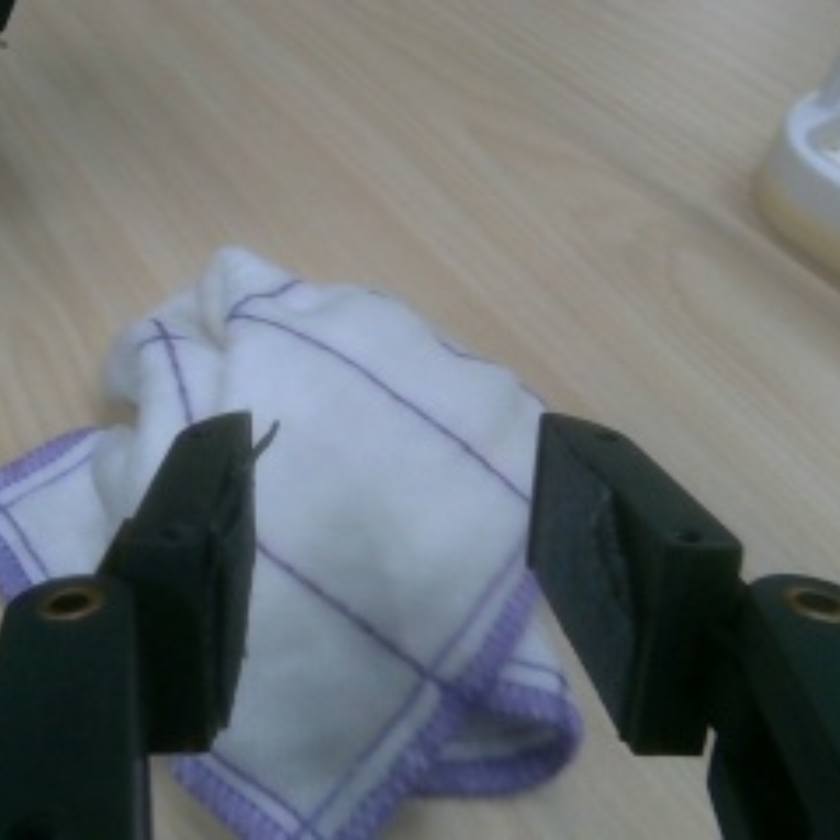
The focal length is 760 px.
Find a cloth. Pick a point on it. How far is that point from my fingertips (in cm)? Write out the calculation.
Where the fingertips would meet: pixel (384, 464), depth ≈ 11.2 cm
Cloth: pixel (404, 701), depth ≈ 13.6 cm
Ahead = object depth − fingertip depth = 13.6 − 11.2 = 2.4 cm
Right of the fingertips ≈ 0.6 cm
Down from the fingertips ≈ 4.4 cm
Total distance = √(ahead² + right² + down²) = √(2.4² + 0.6² + 4.4²) = 5.0 cm
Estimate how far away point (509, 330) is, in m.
0.225
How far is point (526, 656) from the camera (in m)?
0.144
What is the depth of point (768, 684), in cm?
6.1
